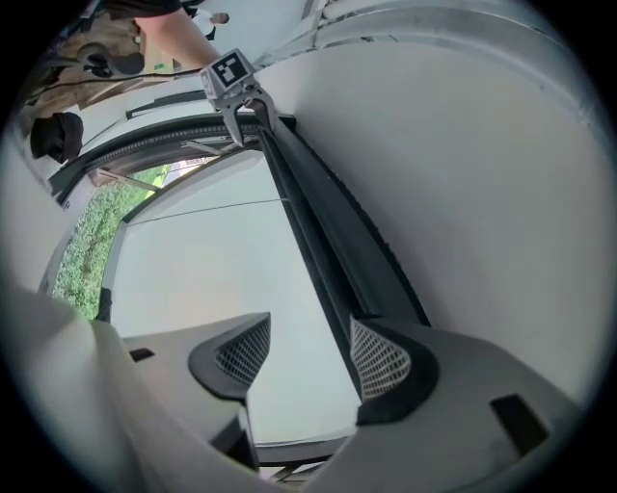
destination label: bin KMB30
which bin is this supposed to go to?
it should go to bin KMB30.
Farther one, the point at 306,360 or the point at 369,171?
the point at 369,171
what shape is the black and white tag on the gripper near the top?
square
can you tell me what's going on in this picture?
it's a fisheye view past two mesh-padded gripper jaws toward a large pale panel with dark edging, with another gripper carrying a marker tag, a person's arm and some greenery in view.
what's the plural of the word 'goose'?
geese
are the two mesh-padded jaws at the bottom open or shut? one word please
open
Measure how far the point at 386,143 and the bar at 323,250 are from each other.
20.3 cm
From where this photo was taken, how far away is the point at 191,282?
28.4 cm
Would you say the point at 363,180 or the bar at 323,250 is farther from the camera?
the point at 363,180
